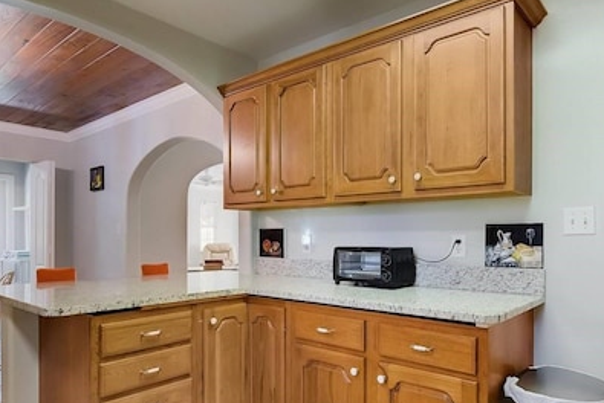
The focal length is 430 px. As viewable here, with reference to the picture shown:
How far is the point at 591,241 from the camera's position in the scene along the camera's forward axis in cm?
172

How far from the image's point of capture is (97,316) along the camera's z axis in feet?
5.51

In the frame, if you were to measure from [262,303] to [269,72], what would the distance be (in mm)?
1371

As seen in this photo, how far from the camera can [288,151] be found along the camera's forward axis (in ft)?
8.26

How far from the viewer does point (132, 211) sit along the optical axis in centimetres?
483

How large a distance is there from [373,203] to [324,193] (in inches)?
12.4

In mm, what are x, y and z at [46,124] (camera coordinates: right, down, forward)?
(-3079, -910, 5481)

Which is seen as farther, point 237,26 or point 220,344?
point 237,26

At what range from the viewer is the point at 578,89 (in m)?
1.81

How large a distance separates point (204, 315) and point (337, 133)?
3.74 feet

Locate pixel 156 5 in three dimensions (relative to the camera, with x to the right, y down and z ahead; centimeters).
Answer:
(-80, -109, 255)

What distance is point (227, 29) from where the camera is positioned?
2.82 metres

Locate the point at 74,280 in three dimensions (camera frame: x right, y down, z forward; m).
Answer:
(-1.45, 0.52, 2.80)

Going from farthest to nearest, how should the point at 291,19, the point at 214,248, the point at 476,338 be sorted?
the point at 214,248, the point at 291,19, the point at 476,338

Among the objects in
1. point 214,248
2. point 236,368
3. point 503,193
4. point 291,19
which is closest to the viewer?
point 503,193

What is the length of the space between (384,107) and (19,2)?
180 cm

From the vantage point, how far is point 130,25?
2578 mm

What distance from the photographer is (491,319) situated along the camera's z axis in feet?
4.50

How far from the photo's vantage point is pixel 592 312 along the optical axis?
1675mm

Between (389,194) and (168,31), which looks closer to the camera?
(389,194)

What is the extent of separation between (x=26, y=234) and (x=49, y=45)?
14.8 ft

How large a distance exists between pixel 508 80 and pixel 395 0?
0.96 metres

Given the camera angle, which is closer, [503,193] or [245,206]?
[503,193]
